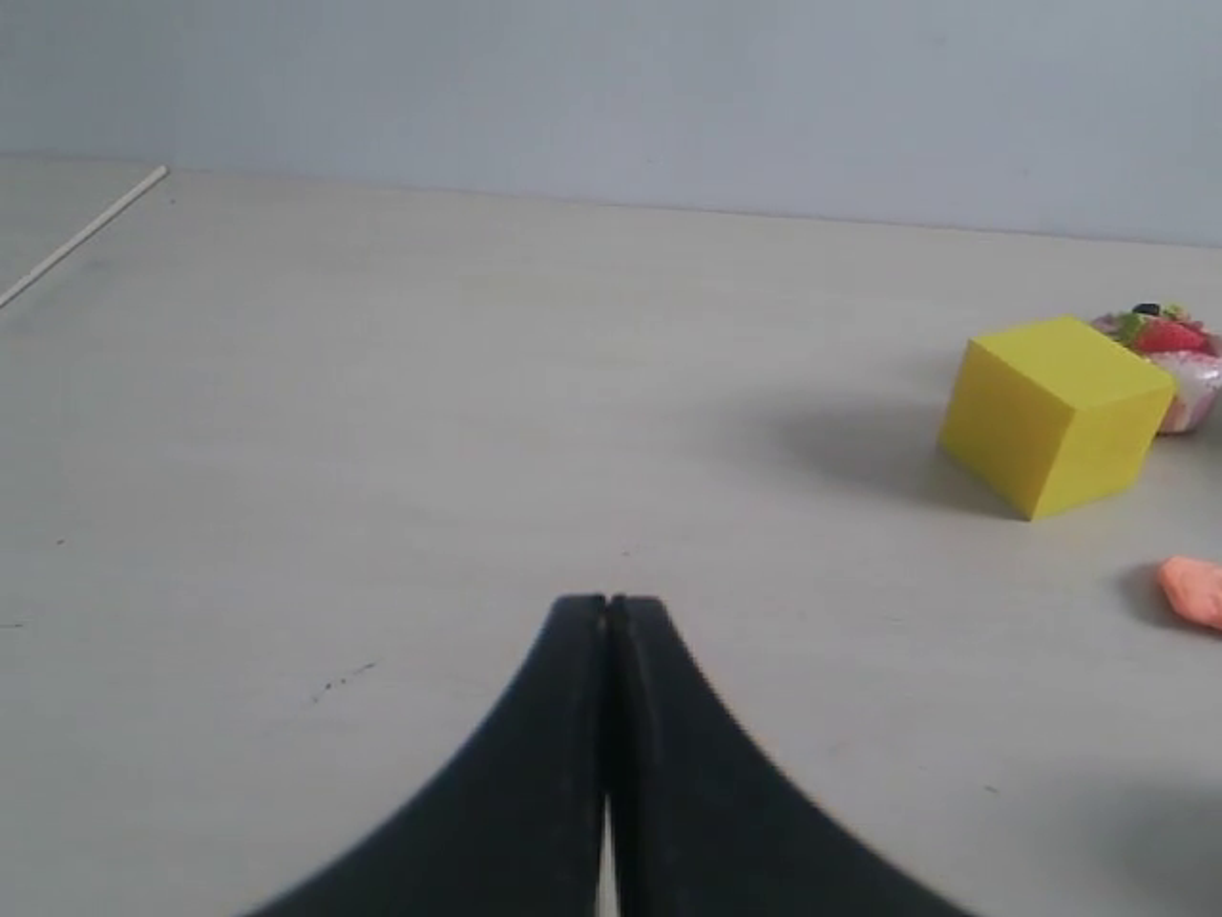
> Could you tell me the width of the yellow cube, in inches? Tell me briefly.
3.4 inches or so.
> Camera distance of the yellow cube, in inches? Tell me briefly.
Close to 14.8 inches.
